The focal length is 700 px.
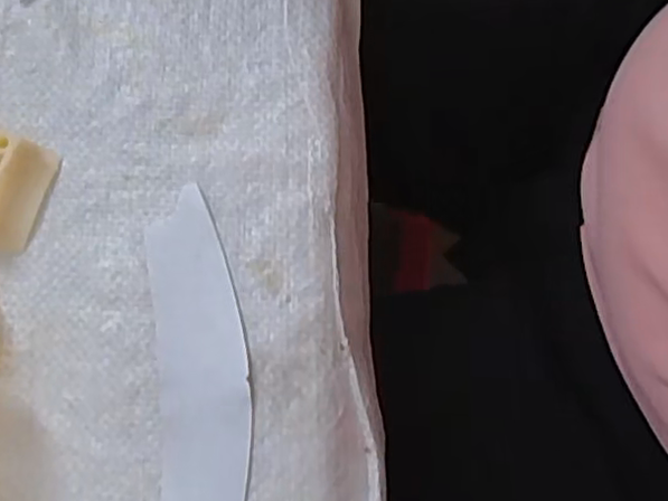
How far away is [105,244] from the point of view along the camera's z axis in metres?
0.281

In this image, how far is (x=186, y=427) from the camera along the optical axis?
0.270m

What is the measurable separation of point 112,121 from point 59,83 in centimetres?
3.0

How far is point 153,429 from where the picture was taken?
0.272 meters

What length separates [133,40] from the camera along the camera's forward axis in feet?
0.964

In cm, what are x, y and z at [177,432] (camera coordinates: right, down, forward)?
(-6.1, 6.9, 27.1)

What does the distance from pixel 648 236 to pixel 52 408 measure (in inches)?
9.72

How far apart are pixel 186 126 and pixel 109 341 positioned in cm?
9.4

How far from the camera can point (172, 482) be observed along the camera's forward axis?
267mm

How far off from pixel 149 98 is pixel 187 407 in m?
0.129

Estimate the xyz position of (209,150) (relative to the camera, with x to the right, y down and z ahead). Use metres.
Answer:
(-0.053, -0.042, 0.288)

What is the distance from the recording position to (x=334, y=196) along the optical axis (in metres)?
0.292

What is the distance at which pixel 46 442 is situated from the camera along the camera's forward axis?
0.269 metres

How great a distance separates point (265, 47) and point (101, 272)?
0.118 metres

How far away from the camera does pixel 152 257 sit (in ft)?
0.919

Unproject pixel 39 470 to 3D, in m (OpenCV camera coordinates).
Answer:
(-0.114, 0.084, 0.268)

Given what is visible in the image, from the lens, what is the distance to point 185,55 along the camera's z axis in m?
0.294

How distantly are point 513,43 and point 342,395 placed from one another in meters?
0.259
